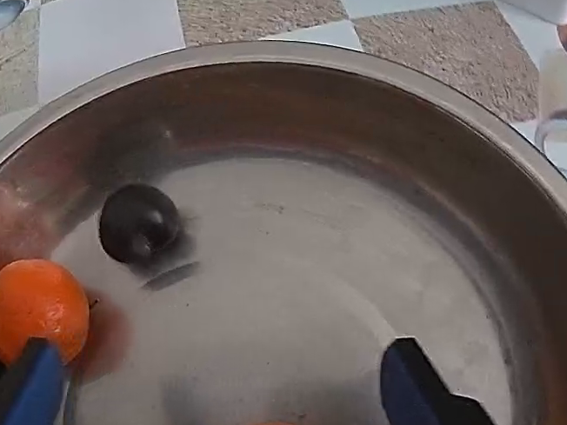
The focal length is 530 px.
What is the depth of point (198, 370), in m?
0.16
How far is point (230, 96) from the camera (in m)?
0.17
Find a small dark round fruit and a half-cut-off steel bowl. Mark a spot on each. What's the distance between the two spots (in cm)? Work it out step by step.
Small dark round fruit: pixel (140, 219), depth ≈ 16.5 cm
Half-cut-off steel bowl: pixel (357, 208), depth ≈ 17.0 cm
Offset across the image ≈ 7.0 cm
Depth offset = 17.0 - 16.5 = 0.5 cm
Total distance = sqrt(offset across the image^2 + depth offset^2) = sqrt(7.0^2 + 0.5^2) = 7.0 cm
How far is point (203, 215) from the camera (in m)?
0.18
